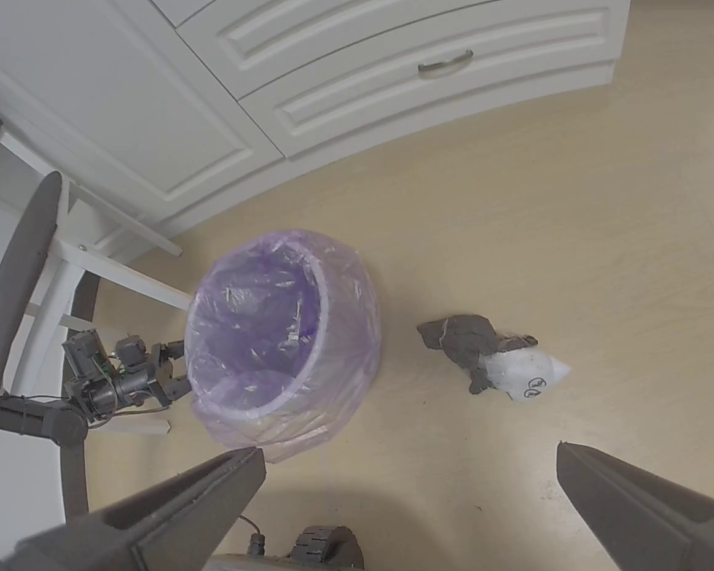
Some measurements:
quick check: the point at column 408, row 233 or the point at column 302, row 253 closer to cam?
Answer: The point at column 302, row 253
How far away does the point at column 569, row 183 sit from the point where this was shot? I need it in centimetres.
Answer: 51 centimetres
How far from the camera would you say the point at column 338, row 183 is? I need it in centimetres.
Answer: 74 centimetres
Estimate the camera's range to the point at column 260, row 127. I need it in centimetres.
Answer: 64 centimetres
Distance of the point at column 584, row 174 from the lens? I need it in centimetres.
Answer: 50 centimetres
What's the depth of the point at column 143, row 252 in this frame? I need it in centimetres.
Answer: 100 centimetres
